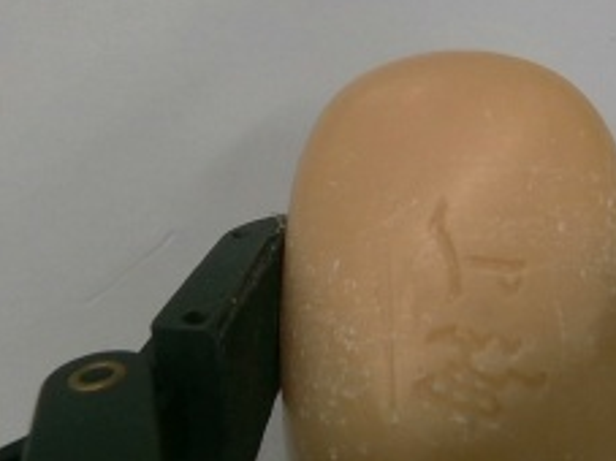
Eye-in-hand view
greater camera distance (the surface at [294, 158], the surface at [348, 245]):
The surface at [294, 158].
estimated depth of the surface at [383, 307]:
7.2cm.
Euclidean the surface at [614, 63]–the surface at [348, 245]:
11.7cm.
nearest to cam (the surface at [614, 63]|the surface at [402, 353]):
The surface at [402, 353].
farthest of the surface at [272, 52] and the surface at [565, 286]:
The surface at [272, 52].
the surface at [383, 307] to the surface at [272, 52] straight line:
11.0cm.
